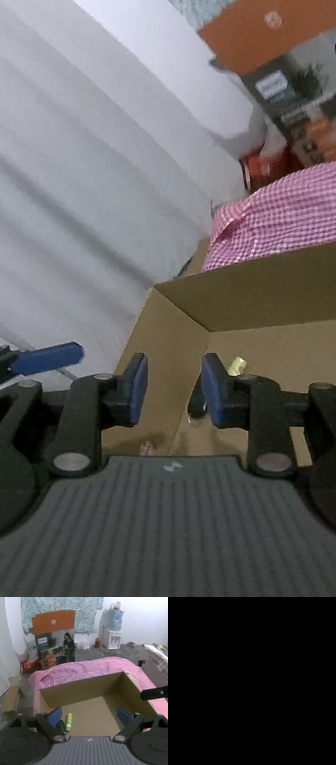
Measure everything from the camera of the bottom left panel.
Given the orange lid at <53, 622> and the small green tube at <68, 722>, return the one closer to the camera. the small green tube
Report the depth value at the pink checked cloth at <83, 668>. 0.539 metres
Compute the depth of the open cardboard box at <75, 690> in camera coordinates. 0.362 metres
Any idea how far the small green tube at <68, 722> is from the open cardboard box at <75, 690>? 0.110 metres
